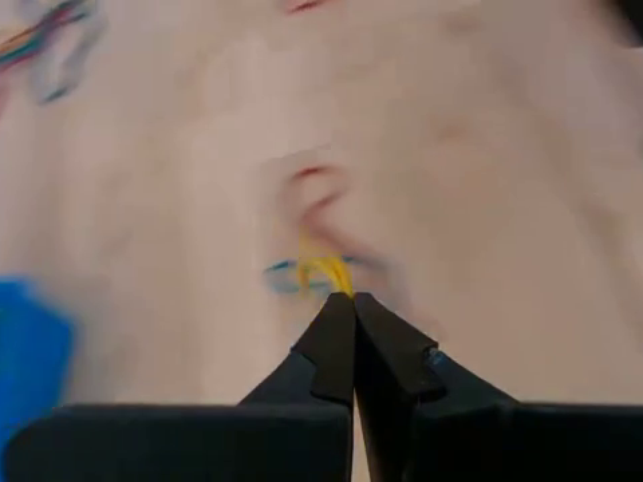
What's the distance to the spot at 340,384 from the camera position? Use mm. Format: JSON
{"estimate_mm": 62}
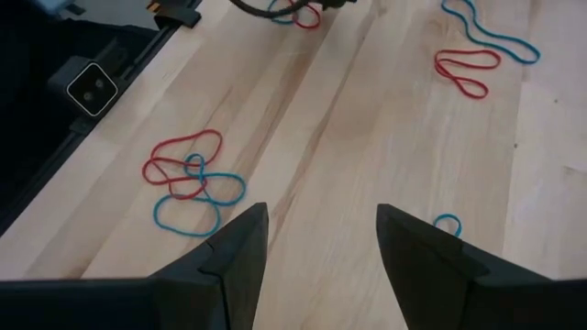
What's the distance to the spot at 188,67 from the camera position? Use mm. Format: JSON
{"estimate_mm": 353}
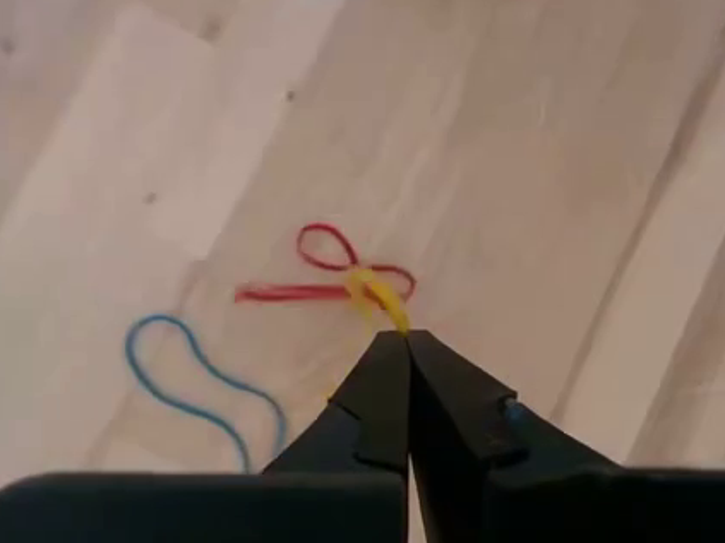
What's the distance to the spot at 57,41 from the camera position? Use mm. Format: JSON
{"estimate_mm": 260}
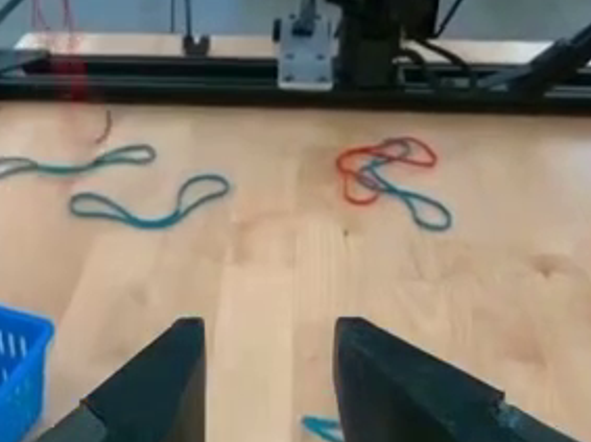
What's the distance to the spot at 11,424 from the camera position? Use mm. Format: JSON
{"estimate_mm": 299}
